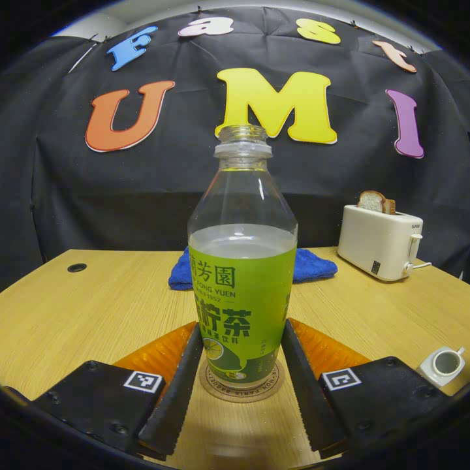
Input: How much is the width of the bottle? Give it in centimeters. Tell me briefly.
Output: roughly 5.1 cm
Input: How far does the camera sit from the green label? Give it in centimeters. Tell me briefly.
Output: Looks like 9.1 cm.
